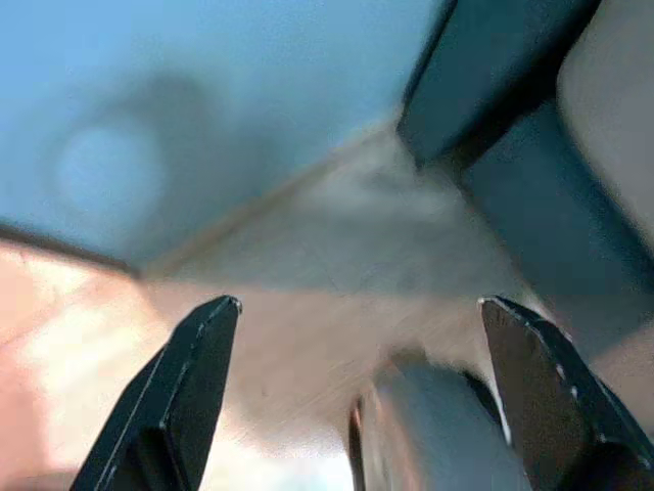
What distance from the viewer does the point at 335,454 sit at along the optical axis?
0.557 meters

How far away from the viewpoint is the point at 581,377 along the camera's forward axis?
73mm

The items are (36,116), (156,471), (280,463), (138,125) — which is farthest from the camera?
(280,463)

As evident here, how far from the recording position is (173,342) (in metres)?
0.083

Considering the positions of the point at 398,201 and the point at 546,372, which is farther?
the point at 398,201

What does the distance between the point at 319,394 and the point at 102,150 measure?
0.412 meters

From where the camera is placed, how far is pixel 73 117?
0.258 m

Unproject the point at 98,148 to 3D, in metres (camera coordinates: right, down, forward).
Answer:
(-0.166, -0.067, 0.296)

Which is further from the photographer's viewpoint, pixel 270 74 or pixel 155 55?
pixel 270 74

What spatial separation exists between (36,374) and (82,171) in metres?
0.397

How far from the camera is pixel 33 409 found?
543 mm

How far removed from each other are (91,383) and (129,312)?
103 millimetres

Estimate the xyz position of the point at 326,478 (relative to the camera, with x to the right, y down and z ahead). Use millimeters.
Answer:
(-4, 314, 549)

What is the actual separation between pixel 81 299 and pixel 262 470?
0.342 m

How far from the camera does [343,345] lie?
582 millimetres

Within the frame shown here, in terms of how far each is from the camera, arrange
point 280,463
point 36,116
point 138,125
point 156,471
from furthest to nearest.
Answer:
point 280,463, point 138,125, point 36,116, point 156,471

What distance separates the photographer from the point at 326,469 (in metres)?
0.552

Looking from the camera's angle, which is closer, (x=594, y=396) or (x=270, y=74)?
(x=594, y=396)

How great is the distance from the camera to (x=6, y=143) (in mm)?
245

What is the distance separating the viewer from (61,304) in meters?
0.573

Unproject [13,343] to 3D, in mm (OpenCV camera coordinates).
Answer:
(-429, 137, 559)

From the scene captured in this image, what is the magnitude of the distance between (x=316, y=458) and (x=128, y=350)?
0.969ft

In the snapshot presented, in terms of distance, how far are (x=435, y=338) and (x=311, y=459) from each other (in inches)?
9.40
